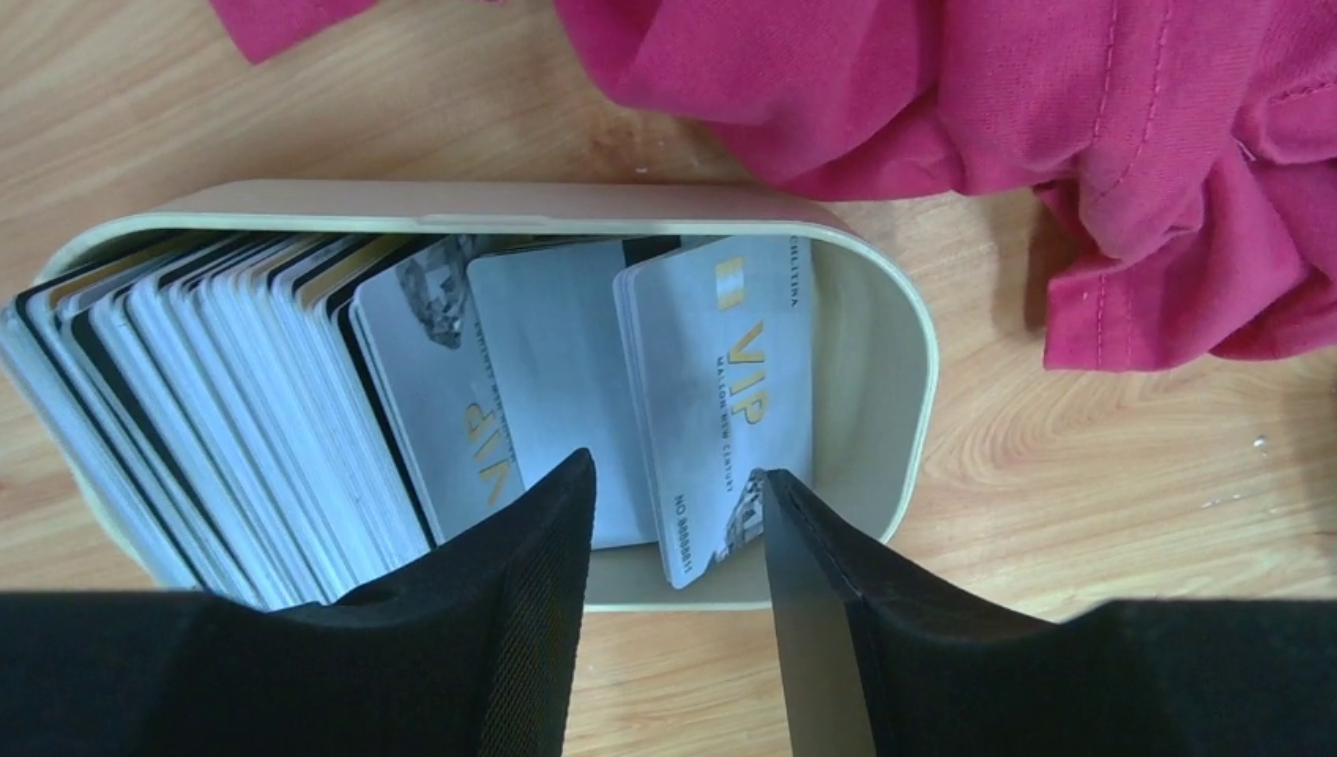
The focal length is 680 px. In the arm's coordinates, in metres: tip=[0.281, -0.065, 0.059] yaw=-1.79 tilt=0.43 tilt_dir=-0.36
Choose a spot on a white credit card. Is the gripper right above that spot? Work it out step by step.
White credit card: pixel (716, 300)
Where the gripper would land: (675, 450)
Offset right in the image ~ 0.010 m
Offset up in the image ~ 0.033 m
Image right, in the arm's axes = (cos(yaw), sin(yaw)) = (cos(-1.79), sin(-1.79)) = (-0.217, -0.976)
Image up, in the arm's axes = (-sin(yaw), cos(yaw)) = (0.976, -0.217)
Move = offset right * image right + offset up * image up = 0.010 * (-0.217, -0.976) + 0.033 * (0.976, -0.217) = (0.030, -0.017) m
New position = tip + move = (0.281, -0.065) + (0.030, -0.017) = (0.311, -0.082) m
Length of the move = sqrt(0.030**2 + (-0.017)**2) = 0.034 m
Lined up (within 0.02 m)? 0.034 >= 0.02, so no
